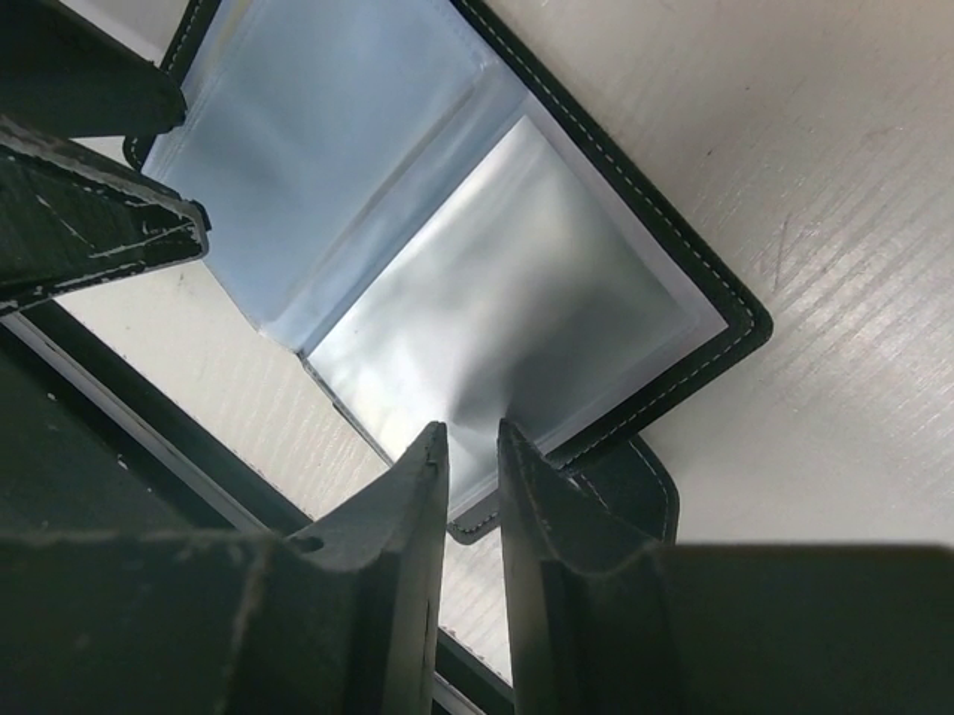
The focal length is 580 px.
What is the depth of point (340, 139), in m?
0.139
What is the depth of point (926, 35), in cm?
10.3
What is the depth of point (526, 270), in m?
0.137
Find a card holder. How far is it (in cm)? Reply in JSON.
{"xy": [433, 227], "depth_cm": 14.0}
